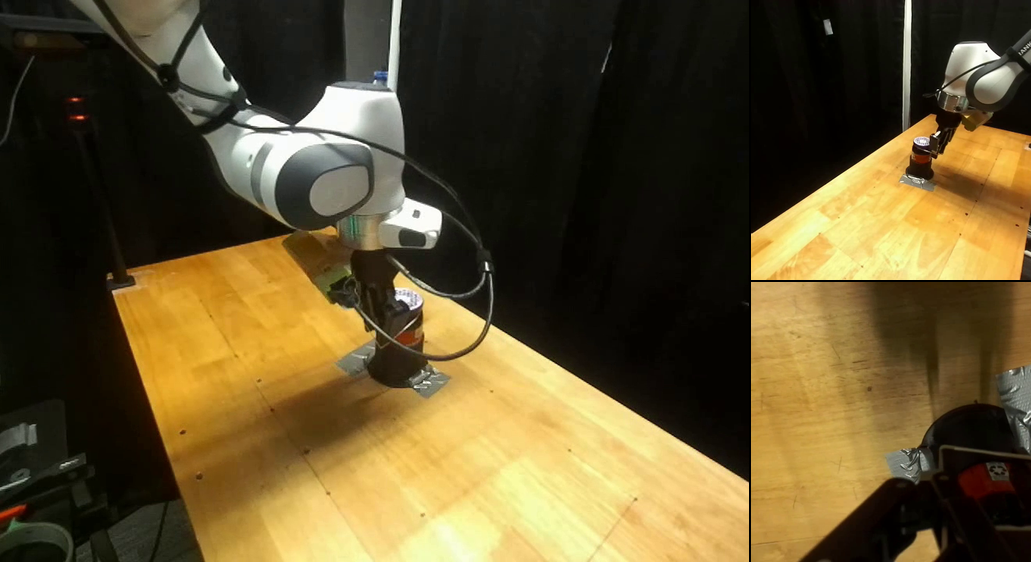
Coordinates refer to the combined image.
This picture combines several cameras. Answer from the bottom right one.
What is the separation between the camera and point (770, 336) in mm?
234

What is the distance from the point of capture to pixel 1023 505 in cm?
13.5

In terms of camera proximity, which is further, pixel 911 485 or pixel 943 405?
pixel 943 405

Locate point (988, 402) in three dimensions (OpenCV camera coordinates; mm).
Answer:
(86, -18, 244)

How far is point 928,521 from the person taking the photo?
0.120 meters

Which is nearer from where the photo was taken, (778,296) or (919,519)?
(919,519)

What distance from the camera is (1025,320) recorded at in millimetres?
211

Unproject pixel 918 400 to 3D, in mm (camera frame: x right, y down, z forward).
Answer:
(24, -19, 248)

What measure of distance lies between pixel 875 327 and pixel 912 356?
0.036 metres

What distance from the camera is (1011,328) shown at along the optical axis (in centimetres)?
21.4

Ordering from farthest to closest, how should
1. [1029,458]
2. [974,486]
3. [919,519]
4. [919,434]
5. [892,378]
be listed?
[919,434] → [892,378] → [974,486] → [1029,458] → [919,519]

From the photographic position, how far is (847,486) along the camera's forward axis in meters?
0.296

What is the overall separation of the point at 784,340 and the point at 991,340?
162 mm

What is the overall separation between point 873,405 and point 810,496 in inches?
4.85

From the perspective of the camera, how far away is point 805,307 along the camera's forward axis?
0.728 ft

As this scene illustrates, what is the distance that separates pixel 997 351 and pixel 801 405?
17.1 cm

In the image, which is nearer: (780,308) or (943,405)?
(780,308)

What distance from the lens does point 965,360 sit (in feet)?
0.750

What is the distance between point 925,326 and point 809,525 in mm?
241

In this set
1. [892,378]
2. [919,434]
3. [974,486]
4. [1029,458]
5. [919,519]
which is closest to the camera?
[919,519]

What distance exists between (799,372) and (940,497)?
177 millimetres

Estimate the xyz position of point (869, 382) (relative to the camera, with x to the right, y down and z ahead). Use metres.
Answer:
(-0.018, -0.033, 0.244)

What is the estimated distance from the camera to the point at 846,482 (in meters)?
0.294
